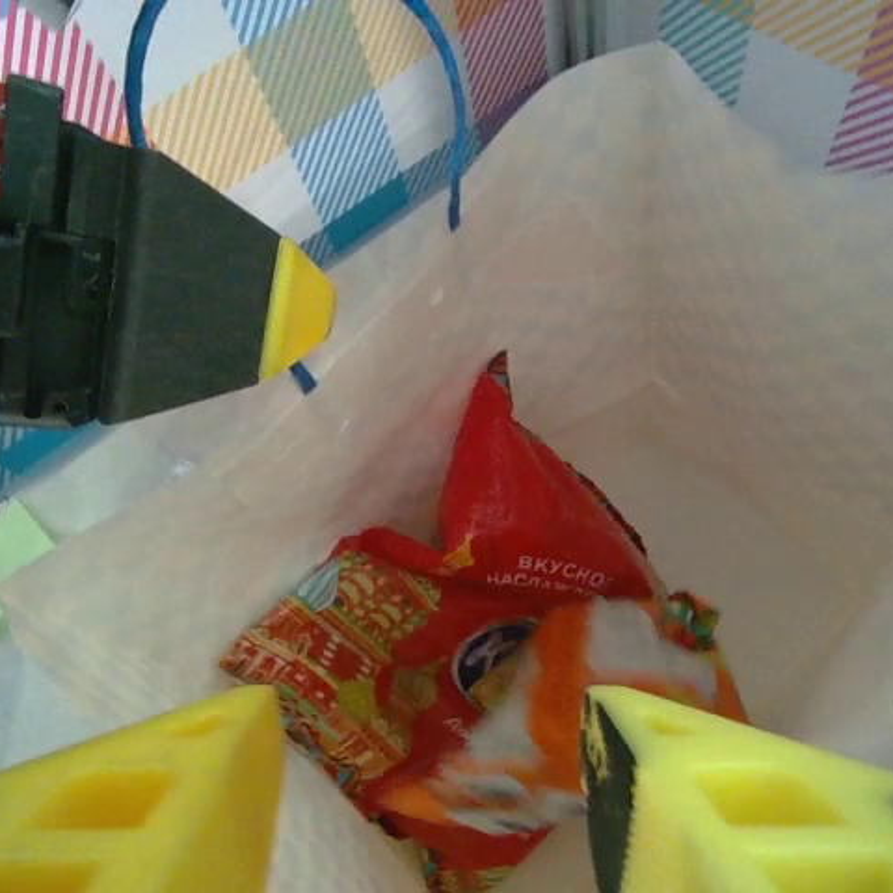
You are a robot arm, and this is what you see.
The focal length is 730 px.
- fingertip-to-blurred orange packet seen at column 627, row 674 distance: 10 in
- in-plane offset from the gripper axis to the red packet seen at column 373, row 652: 1 in left, then 6 in down
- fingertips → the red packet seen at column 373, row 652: 10 in
